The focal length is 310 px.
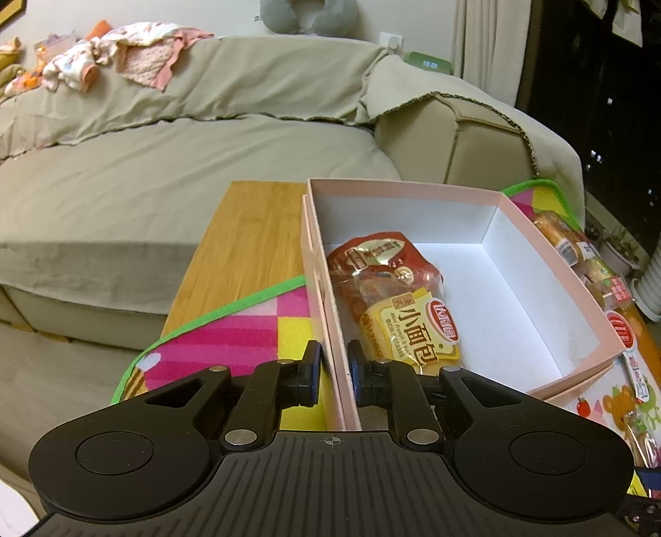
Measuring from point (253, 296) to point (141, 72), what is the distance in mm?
960

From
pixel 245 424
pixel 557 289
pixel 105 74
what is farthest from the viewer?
pixel 105 74

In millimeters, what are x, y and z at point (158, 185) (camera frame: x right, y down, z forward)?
(-322, -162, 495)

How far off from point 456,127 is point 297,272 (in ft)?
0.95

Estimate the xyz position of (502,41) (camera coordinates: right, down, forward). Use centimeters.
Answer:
(43.5, -59.0, 53.7)

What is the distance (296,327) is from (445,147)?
0.34 metres

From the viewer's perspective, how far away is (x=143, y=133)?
71.0 centimetres

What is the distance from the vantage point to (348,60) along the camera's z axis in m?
0.77

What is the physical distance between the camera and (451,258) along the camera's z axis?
0.28m

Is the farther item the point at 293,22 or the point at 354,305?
the point at 293,22

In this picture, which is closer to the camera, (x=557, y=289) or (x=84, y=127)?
(x=557, y=289)

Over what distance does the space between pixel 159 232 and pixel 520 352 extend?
19.38 inches

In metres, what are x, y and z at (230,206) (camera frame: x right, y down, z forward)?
(-0.118, -0.077, 0.343)

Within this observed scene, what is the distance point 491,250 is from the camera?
0.940 ft

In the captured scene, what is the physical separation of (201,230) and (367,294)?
1.096 feet

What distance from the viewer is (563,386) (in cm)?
12.7

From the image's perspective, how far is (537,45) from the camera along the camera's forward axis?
49.4 cm

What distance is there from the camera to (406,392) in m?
0.08

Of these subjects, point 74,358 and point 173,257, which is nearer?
point 173,257

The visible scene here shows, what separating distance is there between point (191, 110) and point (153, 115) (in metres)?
0.14

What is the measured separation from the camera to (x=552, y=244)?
0.29 m

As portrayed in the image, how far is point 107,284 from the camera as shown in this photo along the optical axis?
478 millimetres

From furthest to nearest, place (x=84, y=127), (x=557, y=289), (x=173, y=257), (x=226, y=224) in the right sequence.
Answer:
(x=84, y=127) → (x=173, y=257) → (x=226, y=224) → (x=557, y=289)
